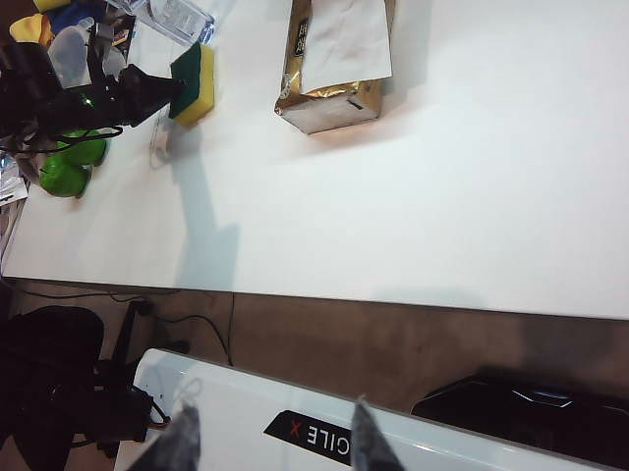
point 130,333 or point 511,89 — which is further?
point 130,333

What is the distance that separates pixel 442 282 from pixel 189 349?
1.754m

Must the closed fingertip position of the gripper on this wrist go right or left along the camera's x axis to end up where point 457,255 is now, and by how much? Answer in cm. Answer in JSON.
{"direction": "right", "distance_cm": 11.6}

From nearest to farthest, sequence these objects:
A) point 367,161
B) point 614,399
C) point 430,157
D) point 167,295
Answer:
point 430,157
point 367,161
point 614,399
point 167,295

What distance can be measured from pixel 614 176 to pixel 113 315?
2.347m

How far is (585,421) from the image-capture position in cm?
85.4

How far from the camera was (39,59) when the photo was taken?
566 mm

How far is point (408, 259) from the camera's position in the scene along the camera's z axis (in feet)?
1.240

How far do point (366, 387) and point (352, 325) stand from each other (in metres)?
0.185

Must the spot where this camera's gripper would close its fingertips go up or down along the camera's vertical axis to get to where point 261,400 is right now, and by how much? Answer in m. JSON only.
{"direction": "down", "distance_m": 0.131}

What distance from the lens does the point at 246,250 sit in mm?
525

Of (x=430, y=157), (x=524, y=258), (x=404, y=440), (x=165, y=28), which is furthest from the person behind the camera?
(x=165, y=28)

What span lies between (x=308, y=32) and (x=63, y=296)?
8.219 feet

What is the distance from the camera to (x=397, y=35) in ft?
1.449

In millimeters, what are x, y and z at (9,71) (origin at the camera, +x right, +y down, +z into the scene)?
(-376, -198, 540)

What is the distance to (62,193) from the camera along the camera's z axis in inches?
35.36

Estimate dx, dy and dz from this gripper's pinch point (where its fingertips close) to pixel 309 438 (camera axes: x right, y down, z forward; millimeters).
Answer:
(-1, 146, 307)

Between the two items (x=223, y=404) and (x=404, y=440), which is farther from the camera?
(x=223, y=404)

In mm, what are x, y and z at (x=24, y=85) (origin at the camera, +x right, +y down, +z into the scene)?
(-364, -183, 550)

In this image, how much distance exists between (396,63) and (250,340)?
1.405 meters

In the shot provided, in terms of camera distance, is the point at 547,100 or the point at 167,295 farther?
the point at 167,295

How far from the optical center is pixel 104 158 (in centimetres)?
87.7

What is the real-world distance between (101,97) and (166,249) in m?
0.220

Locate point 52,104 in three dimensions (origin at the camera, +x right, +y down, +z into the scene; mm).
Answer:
(-337, -163, 565)

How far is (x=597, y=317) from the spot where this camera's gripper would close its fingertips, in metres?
0.260

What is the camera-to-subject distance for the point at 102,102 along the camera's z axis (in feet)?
1.952

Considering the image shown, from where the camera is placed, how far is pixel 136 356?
2172 mm
